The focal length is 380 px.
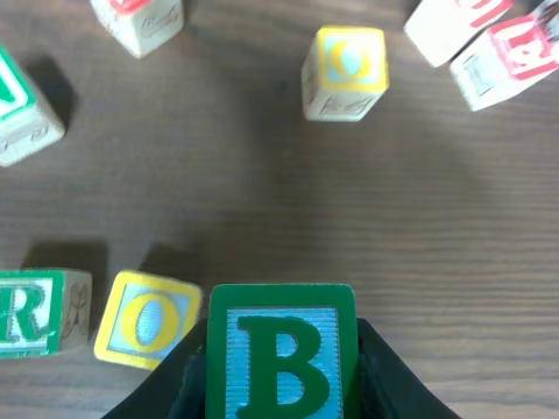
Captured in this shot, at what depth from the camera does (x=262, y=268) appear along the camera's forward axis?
168 mm

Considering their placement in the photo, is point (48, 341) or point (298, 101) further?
point (298, 101)

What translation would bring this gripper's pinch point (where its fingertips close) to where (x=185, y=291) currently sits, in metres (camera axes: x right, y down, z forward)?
(-0.031, -0.005, 0.038)

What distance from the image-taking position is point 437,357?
17.3 centimetres

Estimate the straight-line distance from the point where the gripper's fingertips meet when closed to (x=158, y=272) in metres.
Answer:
0.082

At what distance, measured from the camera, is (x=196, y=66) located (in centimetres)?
18.2

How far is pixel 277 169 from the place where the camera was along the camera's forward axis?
178mm

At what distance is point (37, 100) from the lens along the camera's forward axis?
0.457ft

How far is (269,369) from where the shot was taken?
7.5cm

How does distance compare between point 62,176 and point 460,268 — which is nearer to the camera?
point 62,176

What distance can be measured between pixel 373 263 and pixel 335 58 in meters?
0.093

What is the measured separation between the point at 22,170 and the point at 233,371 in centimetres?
14.0

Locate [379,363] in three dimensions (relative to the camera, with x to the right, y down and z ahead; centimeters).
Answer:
(1.9, 2.9, 7.1)

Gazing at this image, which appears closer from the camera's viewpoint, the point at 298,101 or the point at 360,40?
the point at 360,40

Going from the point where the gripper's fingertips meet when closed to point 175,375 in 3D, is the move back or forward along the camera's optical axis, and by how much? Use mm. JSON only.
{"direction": "back", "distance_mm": 26}

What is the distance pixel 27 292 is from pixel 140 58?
0.376 feet

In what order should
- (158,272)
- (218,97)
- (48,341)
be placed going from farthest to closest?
(218,97) > (158,272) > (48,341)

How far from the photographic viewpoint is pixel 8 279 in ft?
0.404

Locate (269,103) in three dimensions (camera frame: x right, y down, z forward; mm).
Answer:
(-5, -52, 184)

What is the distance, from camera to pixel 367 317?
171mm

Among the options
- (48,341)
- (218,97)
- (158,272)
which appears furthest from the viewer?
(218,97)

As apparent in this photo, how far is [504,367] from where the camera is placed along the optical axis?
17.7cm

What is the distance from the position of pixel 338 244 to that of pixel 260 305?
0.102 m

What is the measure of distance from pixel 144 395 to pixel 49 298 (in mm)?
82

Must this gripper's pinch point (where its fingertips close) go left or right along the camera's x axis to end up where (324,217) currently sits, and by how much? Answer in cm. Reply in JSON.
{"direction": "right", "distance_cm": 2.3}

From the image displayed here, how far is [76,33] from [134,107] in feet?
0.152

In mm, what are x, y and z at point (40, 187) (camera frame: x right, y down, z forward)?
(-102, -9, 159)
